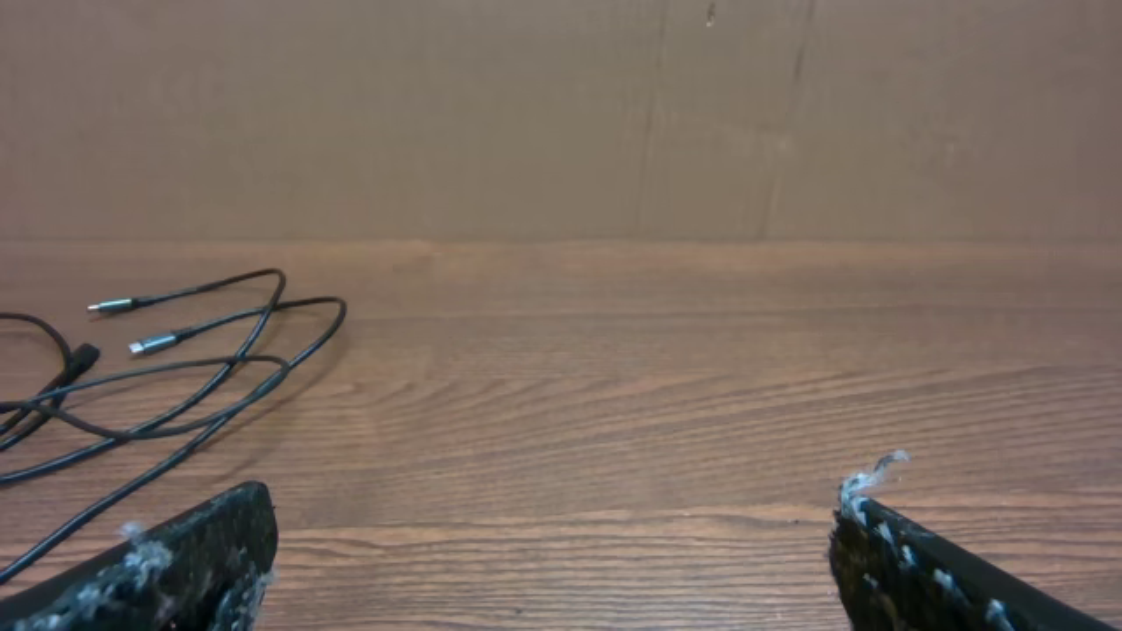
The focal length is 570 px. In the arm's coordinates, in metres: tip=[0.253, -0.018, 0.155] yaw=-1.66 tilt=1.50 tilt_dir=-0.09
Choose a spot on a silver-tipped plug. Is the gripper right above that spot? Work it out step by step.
Silver-tipped plug: at (158, 342)
Where the gripper would land: below the image
Gap right in the image ≈ -0.294 m
Gap up in the image ≈ 0.286 m
Image right, in the arm's axes = (cos(yaw), sin(yaw)) = (cos(-1.66), sin(-1.66)) = (-0.089, -0.996)
Image up, in the arm's axes = (-sin(yaw), cos(yaw)) = (0.996, -0.089)
Move = gap right * image right + gap up * image up = -0.294 * (-0.089, -0.996) + 0.286 * (0.996, -0.089) = (0.311, 0.267) m
Target = tip + move = (0.253, -0.018) + (0.311, 0.267) = (0.564, 0.249) m
Distance to move = sqrt(0.311^2 + 0.267^2) = 0.410 m
Lined up (within 0.02 m)? 0.410 >= 0.02, so no
